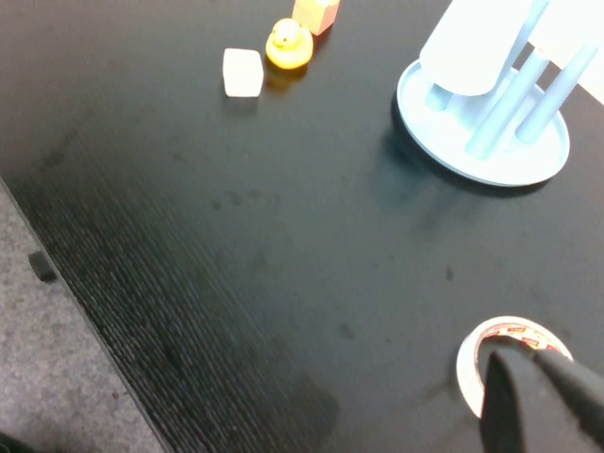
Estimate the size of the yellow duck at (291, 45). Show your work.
Actual span ~ 5.0 cm
Edges: (270, 35), (312, 56)
Span in pixels = sqrt((312 - 270)**2 + (56 - 35)**2) = 47 px
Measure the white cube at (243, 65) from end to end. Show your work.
Actual span ~ 5.0 cm
Edges: (243, 49), (243, 96)
Span in pixels = 96 - 49 = 47 px
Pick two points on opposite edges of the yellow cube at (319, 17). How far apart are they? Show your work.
Actual span ~ 5.0 cm
Edges: (292, 17), (335, 17)
Span in pixels = 335 - 292 = 43 px
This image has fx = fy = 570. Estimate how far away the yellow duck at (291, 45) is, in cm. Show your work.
Depth = focal length * actual span / span in pixels = 570 * 5.0 / 47 = 60.6 cm
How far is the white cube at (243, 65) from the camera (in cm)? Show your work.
Depth = focal length * actual span / span in pixels = 570 * 5.0 / 47 = 60.6 cm
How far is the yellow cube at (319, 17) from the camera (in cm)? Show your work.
Depth = focal length * actual span / span in pixels = 570 * 5.0 / 43 = 66.3 cm
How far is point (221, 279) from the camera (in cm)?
45.1
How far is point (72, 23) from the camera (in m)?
0.575
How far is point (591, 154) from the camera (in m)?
0.628
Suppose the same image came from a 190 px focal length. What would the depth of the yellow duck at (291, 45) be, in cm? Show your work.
Depth = focal length * actual span / span in pixels = 190 * 5.0 / 47 = 20.2 cm
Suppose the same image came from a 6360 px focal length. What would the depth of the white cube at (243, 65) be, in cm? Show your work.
Depth = focal length * actual span / span in pixels = 6360 * 5.0 / 47 = 676.6 cm
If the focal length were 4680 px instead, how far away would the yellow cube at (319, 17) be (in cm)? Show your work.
Depth = focal length * actual span / span in pixels = 4680 * 5.0 / 43 = 544.2 cm
